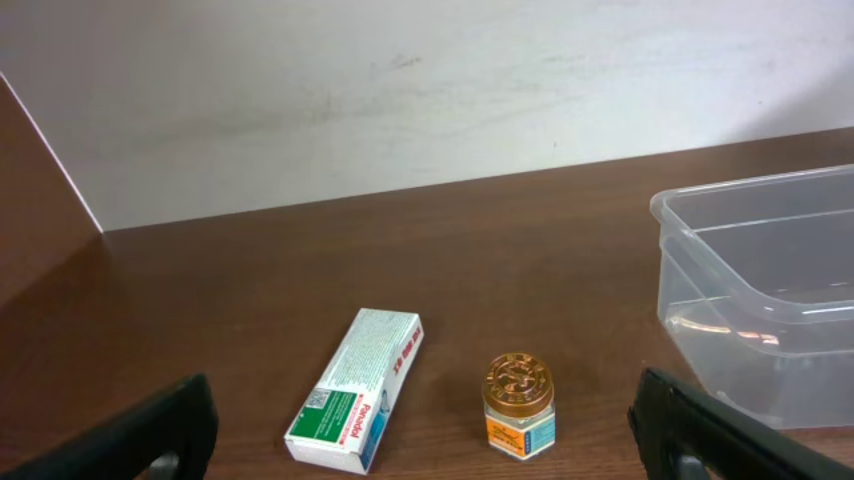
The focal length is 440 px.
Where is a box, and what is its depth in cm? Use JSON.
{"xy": [334, 435], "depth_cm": 25.1}
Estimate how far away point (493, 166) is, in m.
0.613
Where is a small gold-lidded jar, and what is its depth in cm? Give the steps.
Location: (517, 382)
Edges: (484, 408), (552, 404)
Size in the image = √((552 − 484)² + (408 − 404)²) = 68 px
Physical size ≈ 3.7 cm
Distance from the camera = focal length × physical size / size in the image = 440 × 3.7 / 68 = 23.9 cm
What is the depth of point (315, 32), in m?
0.534
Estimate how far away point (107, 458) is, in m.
0.064
